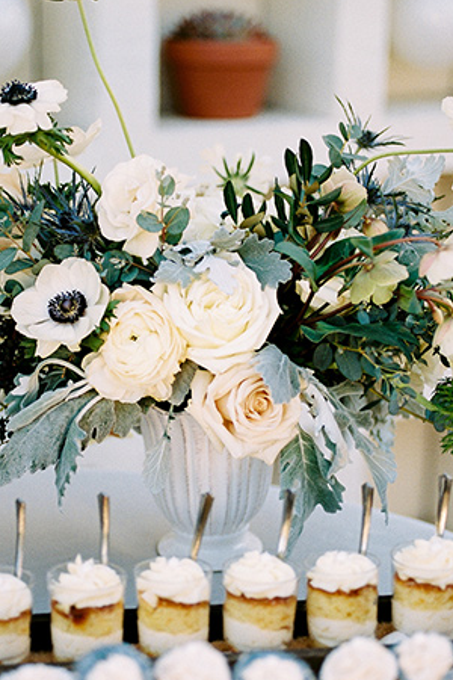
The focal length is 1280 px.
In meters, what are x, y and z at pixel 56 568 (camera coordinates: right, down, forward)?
(-0.15, 0.20, 1.10)

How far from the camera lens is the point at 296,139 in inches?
88.9

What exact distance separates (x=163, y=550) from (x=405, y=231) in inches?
18.1

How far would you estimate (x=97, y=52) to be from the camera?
6.69ft

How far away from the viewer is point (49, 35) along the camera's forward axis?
7.22ft

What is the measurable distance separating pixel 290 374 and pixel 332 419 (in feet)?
0.19

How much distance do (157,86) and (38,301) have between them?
3.72 feet

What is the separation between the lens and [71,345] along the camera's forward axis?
1.12 meters

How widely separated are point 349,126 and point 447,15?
4.00ft

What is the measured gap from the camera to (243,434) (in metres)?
1.13

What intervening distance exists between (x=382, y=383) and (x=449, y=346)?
106 millimetres

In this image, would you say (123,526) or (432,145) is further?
(432,145)

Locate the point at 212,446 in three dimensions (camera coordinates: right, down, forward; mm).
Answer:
(-14, 105, 1270)

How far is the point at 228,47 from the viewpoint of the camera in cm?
216

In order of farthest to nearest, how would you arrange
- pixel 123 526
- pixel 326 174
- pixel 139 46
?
pixel 139 46
pixel 123 526
pixel 326 174

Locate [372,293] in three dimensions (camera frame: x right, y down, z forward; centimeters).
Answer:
(13, -4, 110)

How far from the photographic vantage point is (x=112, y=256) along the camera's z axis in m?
1.16

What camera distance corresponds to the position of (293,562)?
144 centimetres

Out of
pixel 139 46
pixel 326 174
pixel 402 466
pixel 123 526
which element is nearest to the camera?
pixel 326 174

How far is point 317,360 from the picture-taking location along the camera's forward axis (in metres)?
1.18

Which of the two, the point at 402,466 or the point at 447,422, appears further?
the point at 402,466

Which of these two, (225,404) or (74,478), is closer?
(225,404)

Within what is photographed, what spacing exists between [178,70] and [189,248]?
117 centimetres
